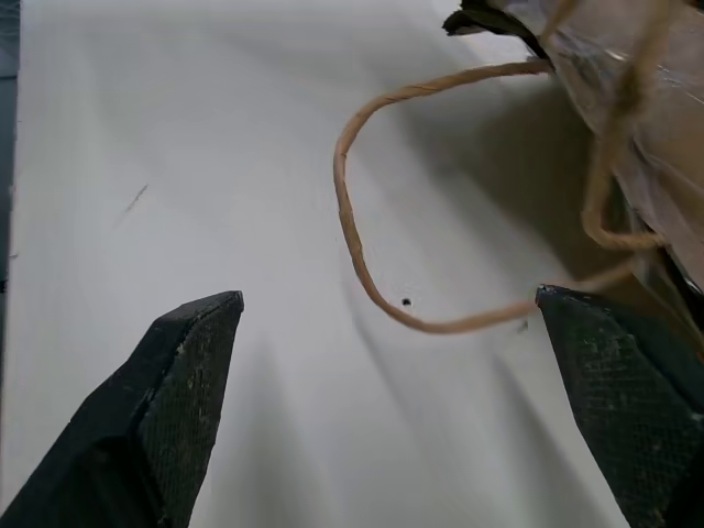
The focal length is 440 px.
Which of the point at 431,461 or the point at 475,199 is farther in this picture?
the point at 475,199

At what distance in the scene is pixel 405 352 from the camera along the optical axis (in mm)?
147

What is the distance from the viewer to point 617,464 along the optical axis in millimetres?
73

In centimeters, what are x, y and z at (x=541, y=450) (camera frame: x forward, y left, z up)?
(13.4, -6.1, -5.8)

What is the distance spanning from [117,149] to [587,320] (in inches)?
7.30

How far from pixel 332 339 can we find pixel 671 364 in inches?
3.87

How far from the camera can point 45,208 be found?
0.164 metres

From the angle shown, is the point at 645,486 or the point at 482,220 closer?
the point at 645,486

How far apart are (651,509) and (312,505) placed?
0.083 meters

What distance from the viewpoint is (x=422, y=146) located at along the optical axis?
0.667 ft

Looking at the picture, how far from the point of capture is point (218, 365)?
0.287 feet

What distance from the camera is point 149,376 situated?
0.213ft

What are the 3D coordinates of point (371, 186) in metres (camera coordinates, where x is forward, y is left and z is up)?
(0.186, -0.011, 0.033)

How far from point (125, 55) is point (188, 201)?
0.104 meters

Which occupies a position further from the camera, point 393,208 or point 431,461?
point 393,208

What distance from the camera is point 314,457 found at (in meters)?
0.127

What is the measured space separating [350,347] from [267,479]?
0.047 metres

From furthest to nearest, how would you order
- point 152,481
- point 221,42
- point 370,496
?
point 221,42 → point 370,496 → point 152,481

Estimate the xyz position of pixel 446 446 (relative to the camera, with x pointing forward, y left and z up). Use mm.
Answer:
(132, -30, -56)

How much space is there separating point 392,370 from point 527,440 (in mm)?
47

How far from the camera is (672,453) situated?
0.061 metres

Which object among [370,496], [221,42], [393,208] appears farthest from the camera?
[221,42]

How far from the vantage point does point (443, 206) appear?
18.7 cm
